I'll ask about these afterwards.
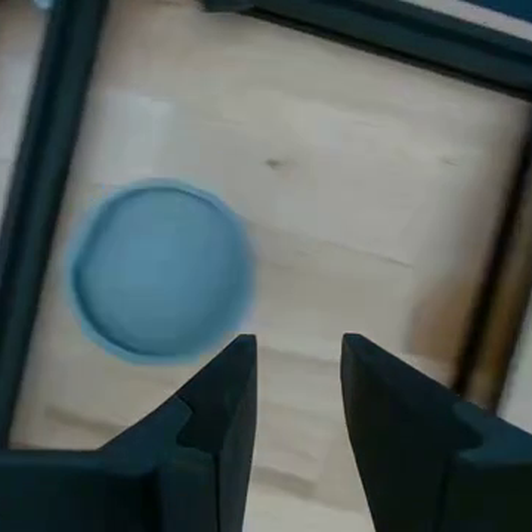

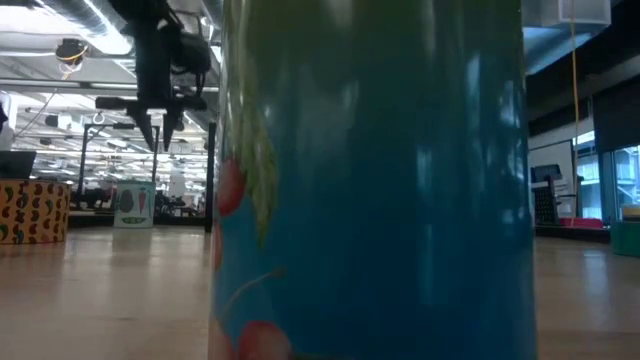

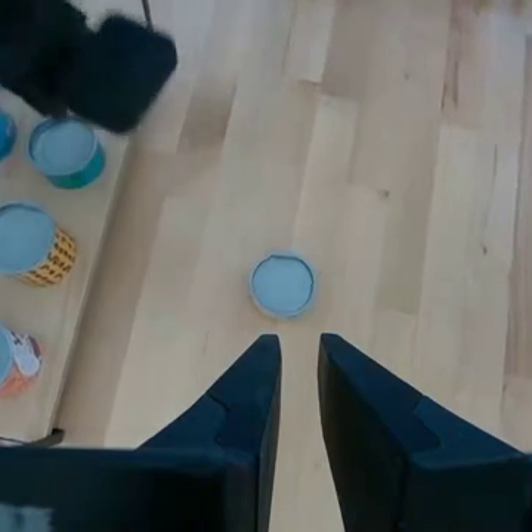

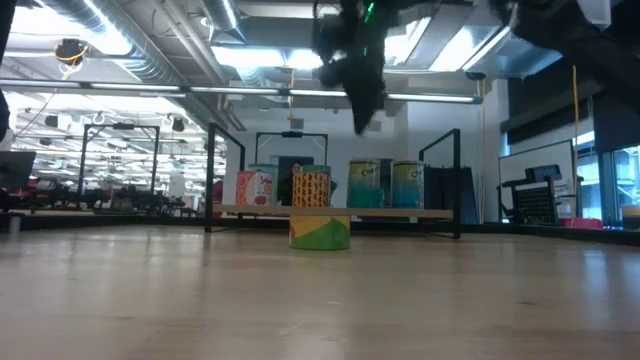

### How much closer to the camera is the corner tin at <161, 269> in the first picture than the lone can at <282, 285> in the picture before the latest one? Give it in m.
0.296 meters

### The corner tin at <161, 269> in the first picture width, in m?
0.065 meters

